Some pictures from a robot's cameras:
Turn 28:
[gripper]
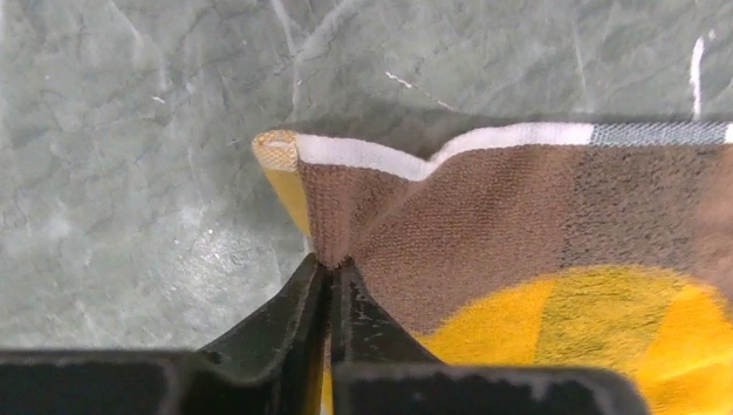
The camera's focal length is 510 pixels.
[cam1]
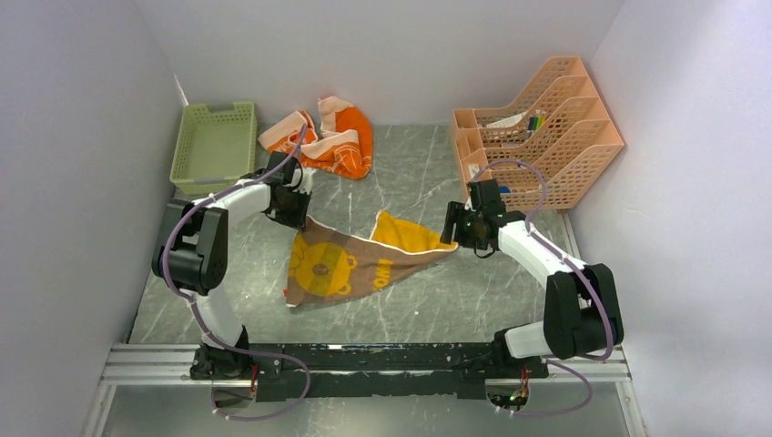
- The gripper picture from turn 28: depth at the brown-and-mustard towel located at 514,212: 16 centimetres
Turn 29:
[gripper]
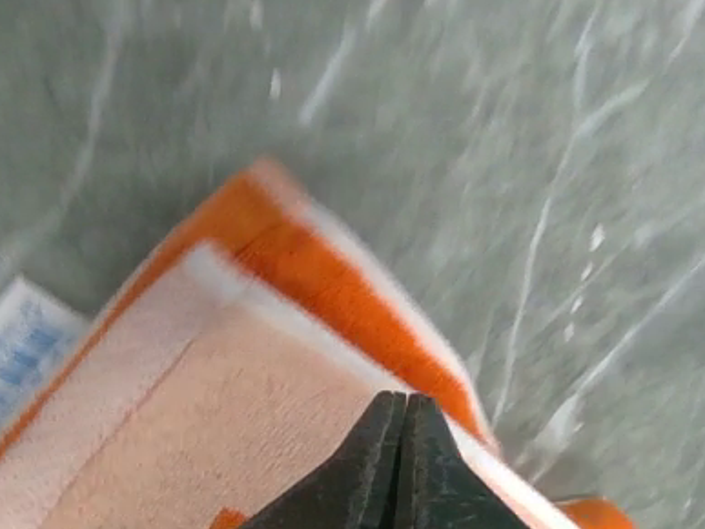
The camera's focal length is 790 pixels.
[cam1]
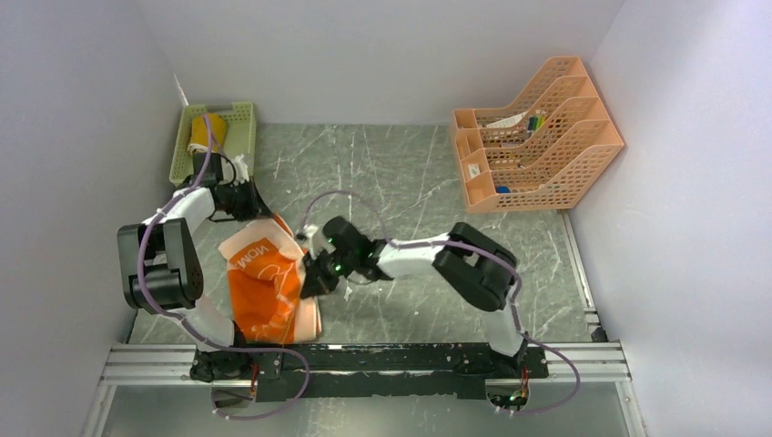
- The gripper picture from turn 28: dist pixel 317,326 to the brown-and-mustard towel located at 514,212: 9 centimetres
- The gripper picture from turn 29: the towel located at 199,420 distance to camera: 20 centimetres
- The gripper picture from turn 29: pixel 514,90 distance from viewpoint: 21 centimetres
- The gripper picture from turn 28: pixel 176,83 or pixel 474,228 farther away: pixel 474,228
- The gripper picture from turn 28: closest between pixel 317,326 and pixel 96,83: pixel 317,326
